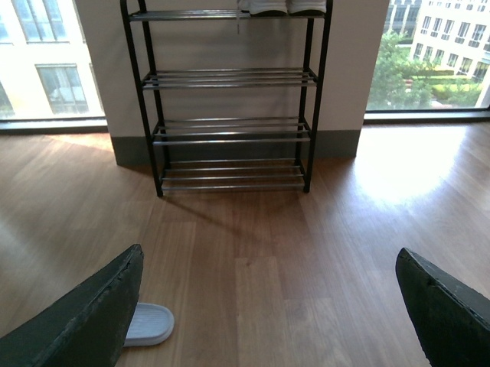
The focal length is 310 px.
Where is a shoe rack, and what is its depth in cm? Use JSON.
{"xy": [288, 171], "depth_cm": 115.6}
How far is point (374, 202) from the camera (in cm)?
97.2
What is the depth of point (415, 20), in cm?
132.0
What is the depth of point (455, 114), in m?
1.495
